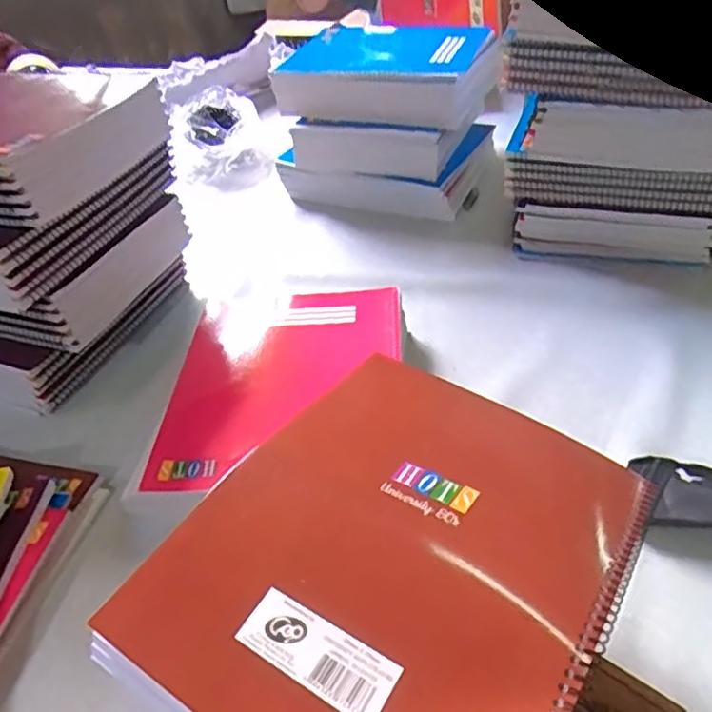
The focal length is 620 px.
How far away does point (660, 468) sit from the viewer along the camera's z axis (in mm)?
464

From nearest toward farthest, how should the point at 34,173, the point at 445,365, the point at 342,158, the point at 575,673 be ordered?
the point at 575,673, the point at 34,173, the point at 445,365, the point at 342,158

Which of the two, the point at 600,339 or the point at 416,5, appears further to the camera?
the point at 416,5

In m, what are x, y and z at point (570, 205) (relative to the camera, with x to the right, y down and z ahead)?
(0.240, -0.169, 0.691)

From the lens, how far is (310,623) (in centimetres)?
27.7

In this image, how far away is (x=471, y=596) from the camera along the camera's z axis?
0.897 ft

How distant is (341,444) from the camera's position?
352 mm

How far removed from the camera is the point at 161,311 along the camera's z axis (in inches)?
28.07

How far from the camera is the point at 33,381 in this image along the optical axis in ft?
1.87

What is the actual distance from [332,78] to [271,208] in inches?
7.58

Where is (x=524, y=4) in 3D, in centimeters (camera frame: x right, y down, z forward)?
(16.1, -33.6, 59.0)

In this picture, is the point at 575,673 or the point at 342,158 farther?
the point at 342,158

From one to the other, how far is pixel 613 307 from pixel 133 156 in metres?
0.51

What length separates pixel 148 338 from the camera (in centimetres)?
67.7

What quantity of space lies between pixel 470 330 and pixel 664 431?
208 mm

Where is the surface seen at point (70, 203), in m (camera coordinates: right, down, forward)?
(-0.246, -0.132, 0.534)

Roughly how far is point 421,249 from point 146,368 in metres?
0.36

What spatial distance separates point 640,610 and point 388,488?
20.5 cm

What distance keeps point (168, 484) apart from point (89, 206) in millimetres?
272

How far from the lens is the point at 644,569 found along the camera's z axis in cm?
42.2

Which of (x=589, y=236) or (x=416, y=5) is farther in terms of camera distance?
(x=416, y=5)

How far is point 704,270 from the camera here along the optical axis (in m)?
0.66

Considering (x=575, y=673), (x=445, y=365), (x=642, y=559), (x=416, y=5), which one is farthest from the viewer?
(x=416, y=5)
